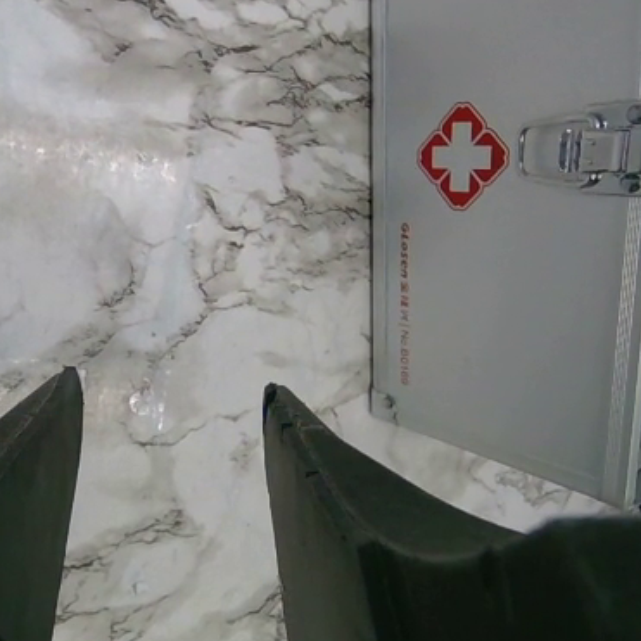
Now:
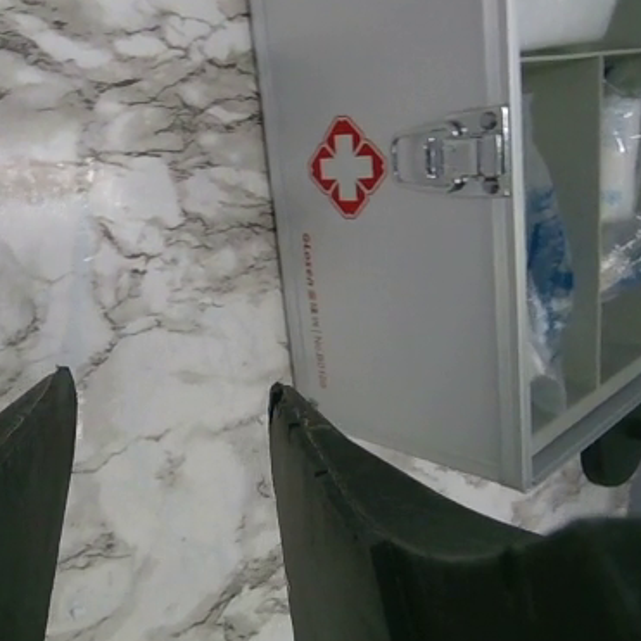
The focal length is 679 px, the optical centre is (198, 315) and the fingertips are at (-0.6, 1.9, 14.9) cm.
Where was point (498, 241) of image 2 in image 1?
[630, 242]
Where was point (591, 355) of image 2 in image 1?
out of view
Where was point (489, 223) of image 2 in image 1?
[623, 223]
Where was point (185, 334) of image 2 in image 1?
[274, 314]
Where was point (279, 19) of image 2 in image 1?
[399, 0]
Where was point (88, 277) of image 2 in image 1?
[188, 245]
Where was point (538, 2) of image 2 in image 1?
out of view
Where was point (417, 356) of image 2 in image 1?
[517, 357]
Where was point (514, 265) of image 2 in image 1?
out of view
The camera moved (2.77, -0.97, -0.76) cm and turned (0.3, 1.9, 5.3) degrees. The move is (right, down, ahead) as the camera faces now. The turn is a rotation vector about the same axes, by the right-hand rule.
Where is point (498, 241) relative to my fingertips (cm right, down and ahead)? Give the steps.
Same point in image 1: (630, 242)
Lens distortion: small
Corrected for the turn = (630, 242) rotated by (-0.3, -1.9, -5.3) degrees = (591, 209)
Parallax in x = 591 - 498 = 93 px
Pixels from centre = 591 - 198 = 393 px
Depth = (focal length · move right - pixels from centre · move ahead) / parallax = (679 · 2.77 - 393 · (-0.76)) / 93 = (1880.83 - (-298.68)) / 93 = 2179.51 / 93 = 23.4 cm
Right of the camera = (x - centre x) · depth / focal length = (498 - 198) · 23.4 / 679 = 10.3 cm
Down from the camera = (y - centre y) · depth / focal length = (241 - 315) · 23.4 / 679 = -2.6 cm
Offset = (right, down, depth) - fingertips = (10.3, -2.6, 23.4) - (-0.6, 1.9, 14.9) = (10.9, -4.5, 8.5) cm
Is that point where the fingertips would close? no
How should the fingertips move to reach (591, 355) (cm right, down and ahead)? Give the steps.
Same point in image 1: out of view, so can't triangulate
Estimated depth ≈ 29.2 cm
Right of the camera ≈ 17.1 cm
Down from the camera ≈ 1.7 cm
Offset = (right, down, depth) - fingertips = (17.1, 1.7, 29.2) - (-0.6, 1.9, 14.9) = (17.7, -0.2, 14.3) cm
Is that point where the fingertips would close? no
